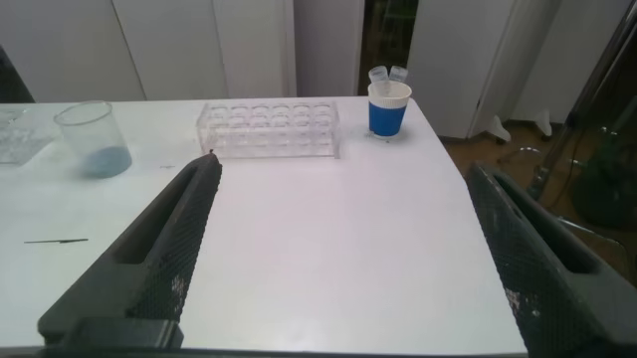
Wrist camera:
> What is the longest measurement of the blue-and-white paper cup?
approximately 3.9 in
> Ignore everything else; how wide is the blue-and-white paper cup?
approximately 2.5 in
